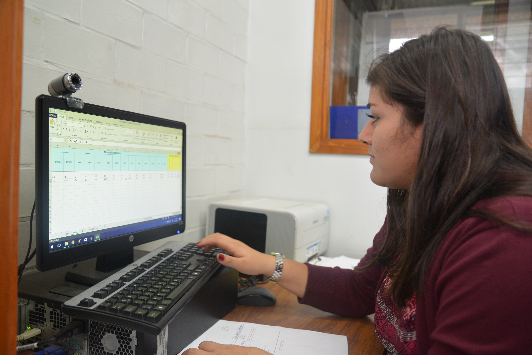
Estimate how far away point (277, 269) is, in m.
0.943
